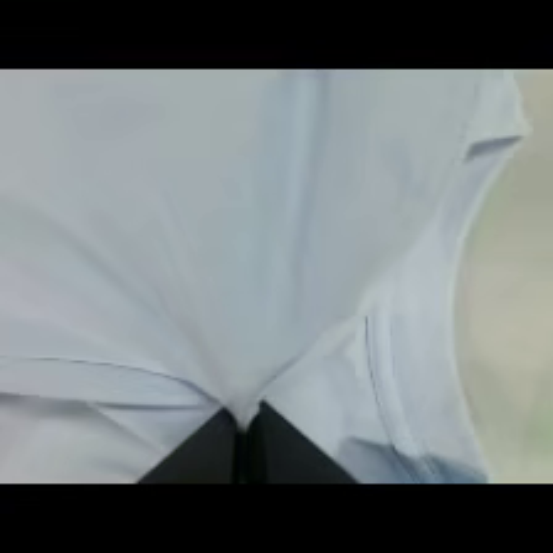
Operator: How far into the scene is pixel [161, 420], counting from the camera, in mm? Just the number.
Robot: 240
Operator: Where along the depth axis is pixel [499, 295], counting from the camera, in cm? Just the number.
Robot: 21.1
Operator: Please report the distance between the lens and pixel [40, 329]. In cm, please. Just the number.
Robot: 23.4
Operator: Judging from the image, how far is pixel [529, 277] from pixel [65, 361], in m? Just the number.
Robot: 0.184
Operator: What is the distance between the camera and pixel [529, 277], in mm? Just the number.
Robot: 208
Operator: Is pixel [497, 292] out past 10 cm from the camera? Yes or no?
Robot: yes
